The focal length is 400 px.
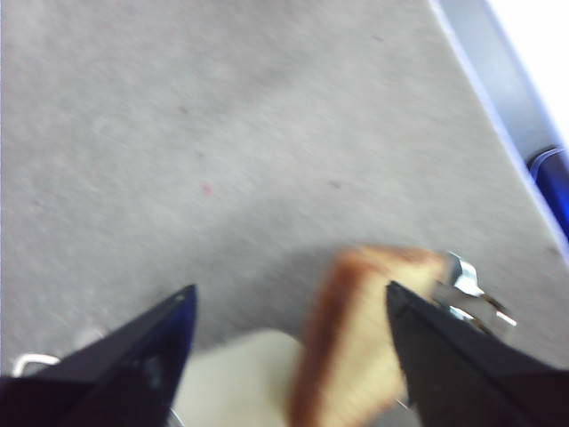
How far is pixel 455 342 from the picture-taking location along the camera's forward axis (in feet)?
0.292

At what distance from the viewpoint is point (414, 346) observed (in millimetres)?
108

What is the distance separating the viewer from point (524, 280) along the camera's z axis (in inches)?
10.95

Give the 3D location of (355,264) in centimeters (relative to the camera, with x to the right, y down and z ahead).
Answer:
(3.1, 2.4, 19.5)

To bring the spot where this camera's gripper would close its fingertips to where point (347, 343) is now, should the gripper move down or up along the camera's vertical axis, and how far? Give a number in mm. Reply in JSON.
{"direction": "down", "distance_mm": 34}

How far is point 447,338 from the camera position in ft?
0.299

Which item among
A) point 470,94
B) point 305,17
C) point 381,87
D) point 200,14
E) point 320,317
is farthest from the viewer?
point 200,14

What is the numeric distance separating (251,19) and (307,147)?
5.74 inches

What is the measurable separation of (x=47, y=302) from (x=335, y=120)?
1.306ft

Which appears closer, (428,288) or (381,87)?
(428,288)

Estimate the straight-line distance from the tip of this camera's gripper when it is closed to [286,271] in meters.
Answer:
0.224

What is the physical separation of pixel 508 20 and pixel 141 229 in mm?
381

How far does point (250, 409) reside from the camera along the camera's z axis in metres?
0.220

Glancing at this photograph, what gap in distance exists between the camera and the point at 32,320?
0.489 m

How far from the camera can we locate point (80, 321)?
45.5cm

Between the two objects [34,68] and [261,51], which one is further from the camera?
[34,68]

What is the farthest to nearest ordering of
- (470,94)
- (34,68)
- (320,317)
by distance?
(34,68) → (470,94) → (320,317)

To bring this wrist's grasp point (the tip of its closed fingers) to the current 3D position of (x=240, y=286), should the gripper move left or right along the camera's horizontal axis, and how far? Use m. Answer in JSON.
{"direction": "left", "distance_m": 0.047}

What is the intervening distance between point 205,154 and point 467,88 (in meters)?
0.241

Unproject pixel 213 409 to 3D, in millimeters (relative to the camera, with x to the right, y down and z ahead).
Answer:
(-38, 97, 200)

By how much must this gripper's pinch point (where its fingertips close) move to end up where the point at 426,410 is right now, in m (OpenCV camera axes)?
(0.034, 0.023, -0.029)

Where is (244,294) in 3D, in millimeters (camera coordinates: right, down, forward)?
(-44, 74, 371)

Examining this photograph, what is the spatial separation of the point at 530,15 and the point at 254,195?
0.258 m

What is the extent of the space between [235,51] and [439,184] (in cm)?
23.7

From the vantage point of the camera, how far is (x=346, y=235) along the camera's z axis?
0.335m

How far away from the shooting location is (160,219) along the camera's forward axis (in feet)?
1.381
